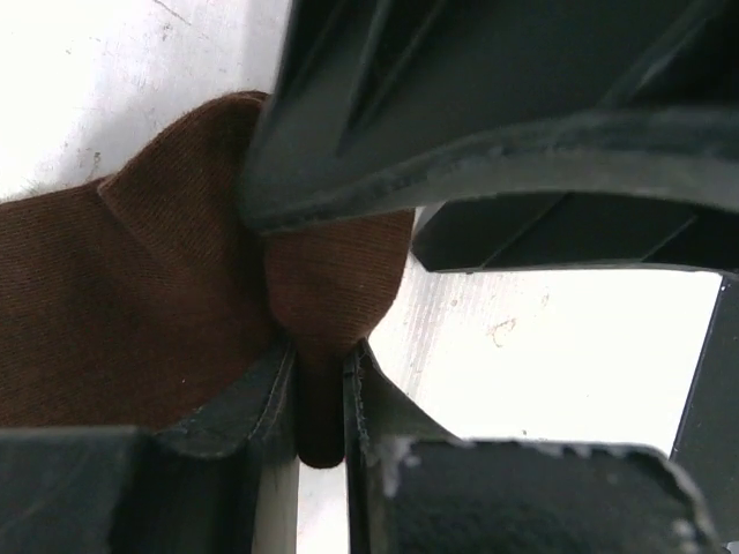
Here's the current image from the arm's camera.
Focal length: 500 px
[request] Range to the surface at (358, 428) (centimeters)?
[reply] Approx. 7.7 cm
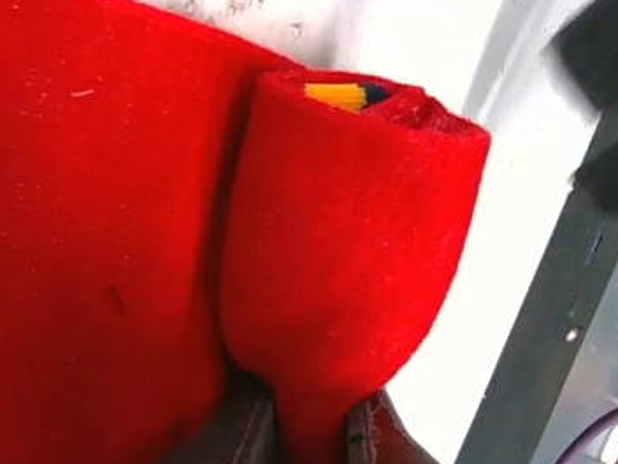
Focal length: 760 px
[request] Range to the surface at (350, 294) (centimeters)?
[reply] Approx. 11.1 cm
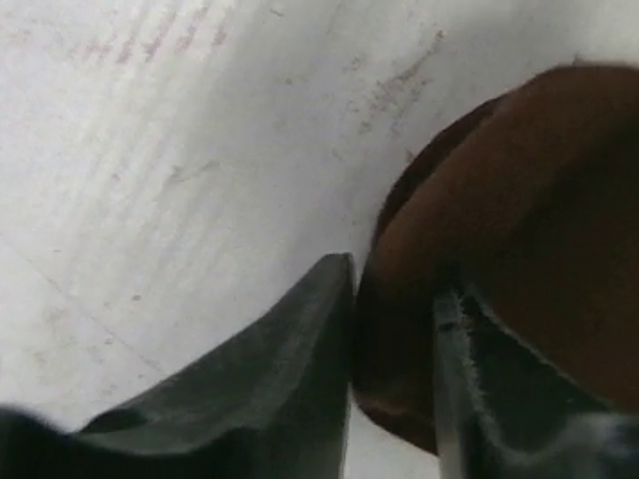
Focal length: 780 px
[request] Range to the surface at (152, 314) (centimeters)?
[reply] Approx. 16.7 cm
